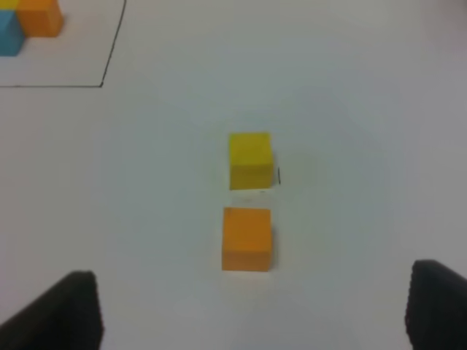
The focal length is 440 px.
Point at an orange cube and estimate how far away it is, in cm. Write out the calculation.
Location: (246, 238)
Endpoints: (246, 271), (248, 208)
Size in the image = sqrt((248 - 246)^2 + (271 - 208)^2) = 63 px
Actual size ≈ 5.3 cm
Depth = focal length * actual size / size in the image = 440 * 5.3 / 63 = 37.0 cm
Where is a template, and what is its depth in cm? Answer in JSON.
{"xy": [33, 21], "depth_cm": 55.2}
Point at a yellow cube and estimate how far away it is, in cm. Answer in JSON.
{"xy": [249, 160], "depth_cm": 40.3}
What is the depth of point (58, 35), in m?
0.584
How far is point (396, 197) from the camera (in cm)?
42.0
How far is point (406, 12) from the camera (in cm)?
61.8
